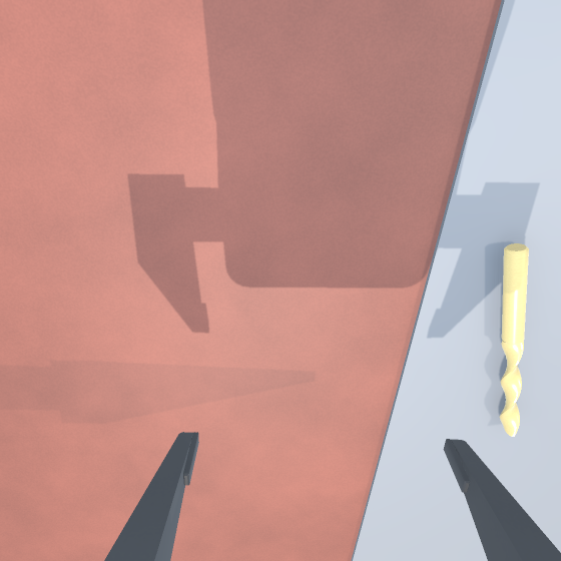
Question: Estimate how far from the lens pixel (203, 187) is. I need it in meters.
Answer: 0.149 meters

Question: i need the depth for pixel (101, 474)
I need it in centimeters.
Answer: 20.8 centimeters

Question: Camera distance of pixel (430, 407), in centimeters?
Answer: 19.2 centimeters

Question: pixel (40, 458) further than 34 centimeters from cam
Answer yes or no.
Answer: no

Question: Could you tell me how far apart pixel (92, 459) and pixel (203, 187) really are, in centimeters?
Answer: 13.8 centimeters

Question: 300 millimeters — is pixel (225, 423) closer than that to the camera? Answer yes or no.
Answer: yes

